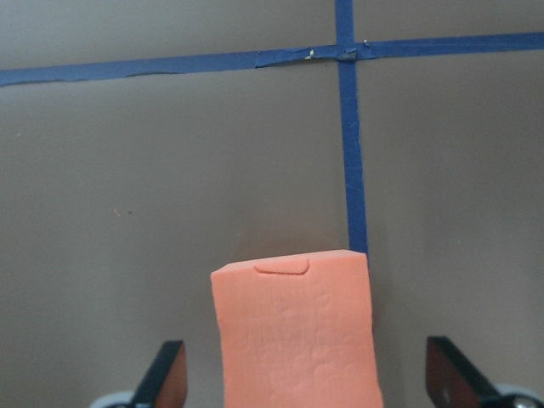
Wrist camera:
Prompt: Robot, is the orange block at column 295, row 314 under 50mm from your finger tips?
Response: Yes

